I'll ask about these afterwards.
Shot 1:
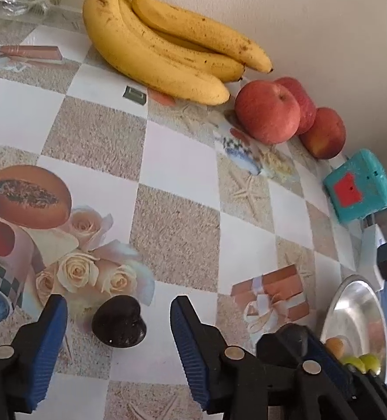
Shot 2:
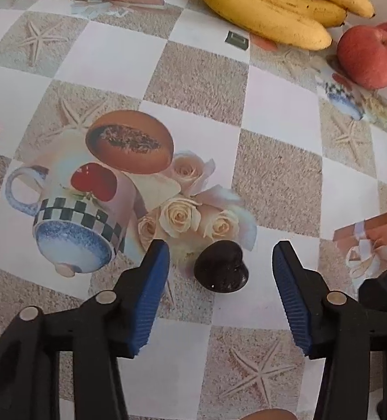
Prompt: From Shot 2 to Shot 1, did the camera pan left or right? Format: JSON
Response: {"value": "right"}

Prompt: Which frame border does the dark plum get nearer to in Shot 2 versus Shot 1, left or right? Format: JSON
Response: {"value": "right"}

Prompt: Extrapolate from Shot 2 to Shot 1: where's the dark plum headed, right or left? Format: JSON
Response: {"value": "left"}

